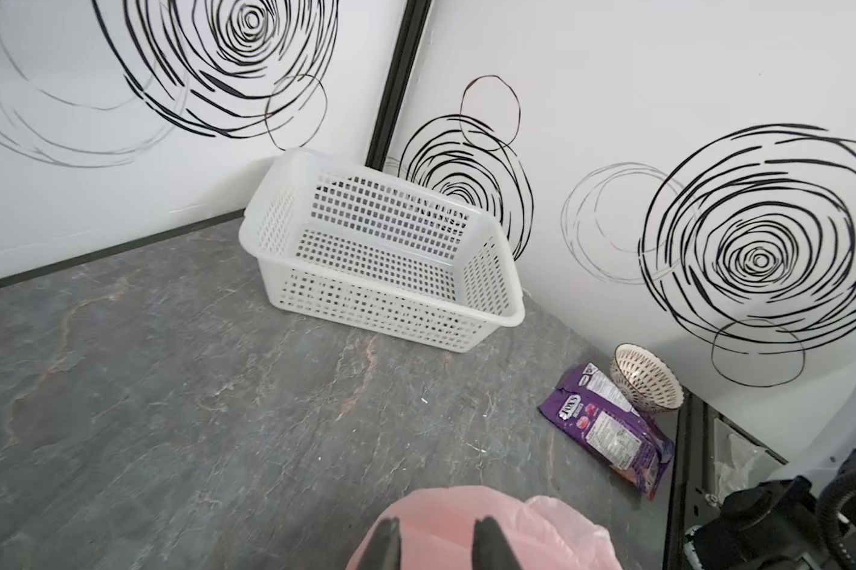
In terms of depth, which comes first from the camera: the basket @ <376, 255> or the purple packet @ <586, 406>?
The purple packet, by the look of it.

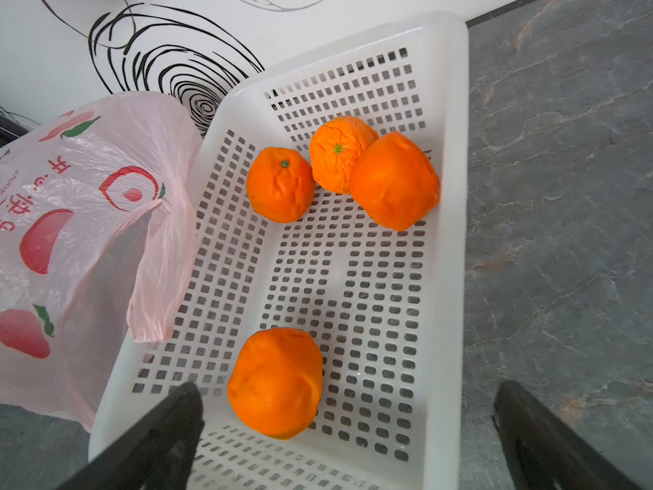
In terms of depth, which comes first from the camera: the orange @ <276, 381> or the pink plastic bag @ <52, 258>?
The orange, by the look of it.

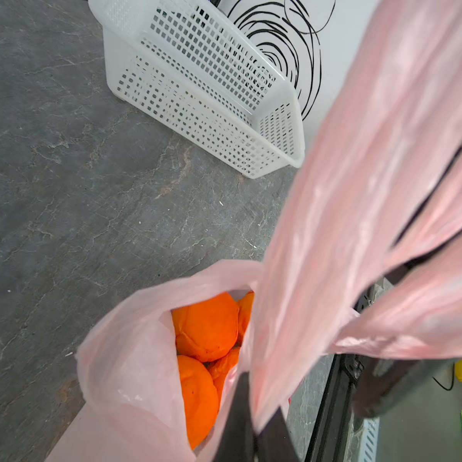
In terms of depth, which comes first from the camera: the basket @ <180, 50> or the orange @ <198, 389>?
The orange, by the look of it.

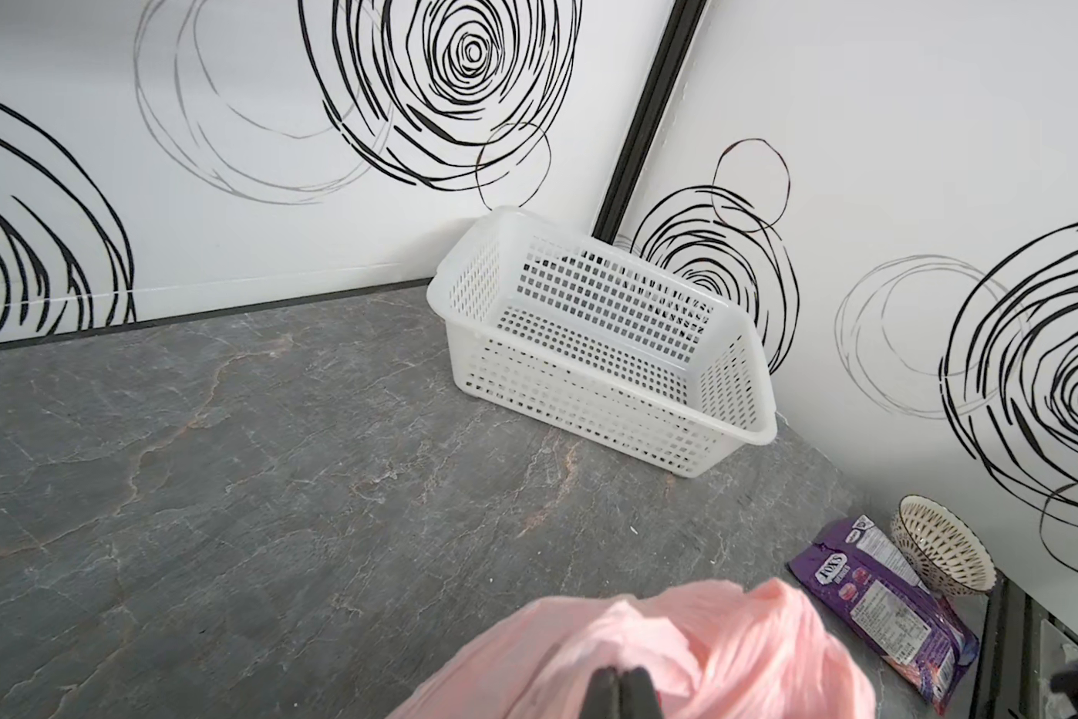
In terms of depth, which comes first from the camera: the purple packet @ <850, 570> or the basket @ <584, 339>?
The purple packet, by the look of it.

